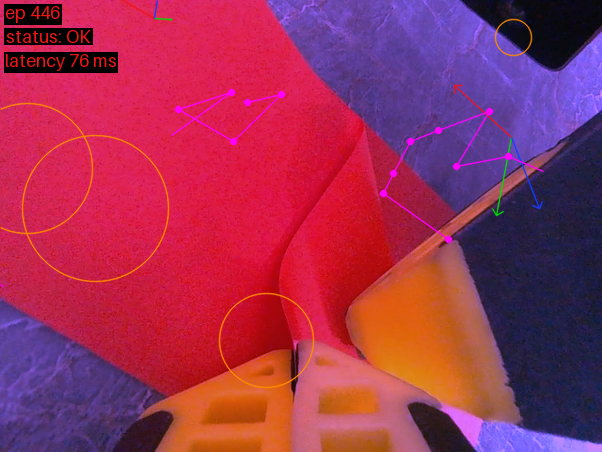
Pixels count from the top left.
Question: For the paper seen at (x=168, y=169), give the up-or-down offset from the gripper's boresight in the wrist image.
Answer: up: 4.6 cm

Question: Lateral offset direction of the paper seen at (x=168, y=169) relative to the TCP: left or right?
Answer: left

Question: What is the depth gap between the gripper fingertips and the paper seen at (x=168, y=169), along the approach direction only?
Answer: approx. 1.7 cm

